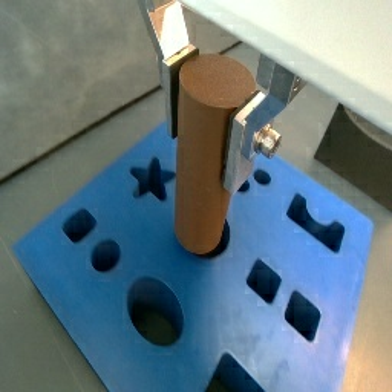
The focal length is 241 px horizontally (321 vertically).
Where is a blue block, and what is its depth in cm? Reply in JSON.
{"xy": [345, 284], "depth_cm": 19.6}
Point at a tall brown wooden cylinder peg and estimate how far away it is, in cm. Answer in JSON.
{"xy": [210, 153], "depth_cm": 13.1}
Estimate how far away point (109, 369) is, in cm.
14.8
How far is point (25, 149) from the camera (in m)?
0.29
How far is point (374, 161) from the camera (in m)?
0.31
